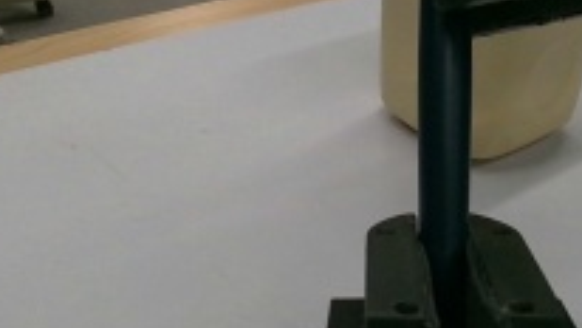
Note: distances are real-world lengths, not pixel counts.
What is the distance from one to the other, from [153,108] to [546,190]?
0.206 meters

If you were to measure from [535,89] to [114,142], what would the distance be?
0.658ft

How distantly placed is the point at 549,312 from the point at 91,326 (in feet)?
0.601

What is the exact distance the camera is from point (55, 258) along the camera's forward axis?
0.248 m

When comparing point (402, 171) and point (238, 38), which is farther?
point (238, 38)

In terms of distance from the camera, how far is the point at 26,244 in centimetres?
25.6

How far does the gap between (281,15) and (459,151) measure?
0.382 metres

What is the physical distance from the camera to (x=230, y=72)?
1.234ft

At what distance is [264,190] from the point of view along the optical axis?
0.278 m

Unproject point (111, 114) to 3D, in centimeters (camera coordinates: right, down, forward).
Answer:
(-9.1, -2.4, 33.9)

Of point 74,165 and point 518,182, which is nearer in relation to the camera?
point 518,182

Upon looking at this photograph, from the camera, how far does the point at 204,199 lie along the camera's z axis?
275 millimetres

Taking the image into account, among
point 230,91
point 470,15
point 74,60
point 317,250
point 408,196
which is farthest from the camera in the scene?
point 74,60

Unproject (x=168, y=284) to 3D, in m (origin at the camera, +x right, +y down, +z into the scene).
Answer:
(-0.045, 0.045, 0.232)

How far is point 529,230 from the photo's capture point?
0.244m

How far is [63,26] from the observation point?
1.927 metres

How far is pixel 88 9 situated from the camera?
2.016 m

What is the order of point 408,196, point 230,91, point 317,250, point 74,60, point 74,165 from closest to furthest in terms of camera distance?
1. point 317,250
2. point 408,196
3. point 74,165
4. point 230,91
5. point 74,60

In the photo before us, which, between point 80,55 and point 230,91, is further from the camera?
point 80,55

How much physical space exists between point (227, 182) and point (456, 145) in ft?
0.696

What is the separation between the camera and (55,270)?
0.243 meters

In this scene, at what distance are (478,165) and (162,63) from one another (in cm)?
20.2

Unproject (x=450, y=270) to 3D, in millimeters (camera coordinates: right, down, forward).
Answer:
(22, 14, 80)
